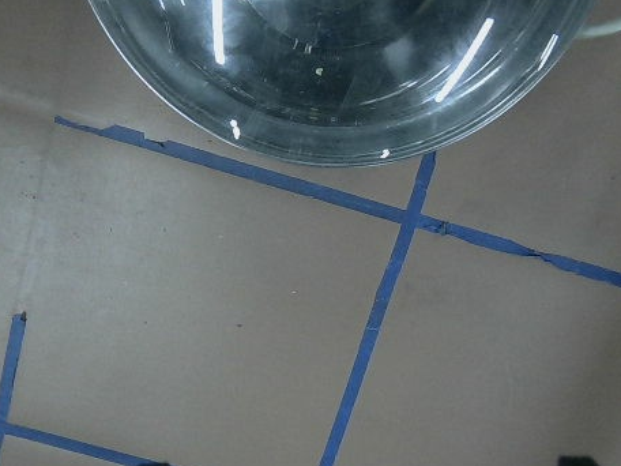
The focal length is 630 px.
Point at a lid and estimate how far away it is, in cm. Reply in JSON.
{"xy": [327, 41], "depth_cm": 38.1}
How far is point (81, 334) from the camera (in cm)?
45.9
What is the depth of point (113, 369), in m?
0.466
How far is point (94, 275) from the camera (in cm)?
44.9
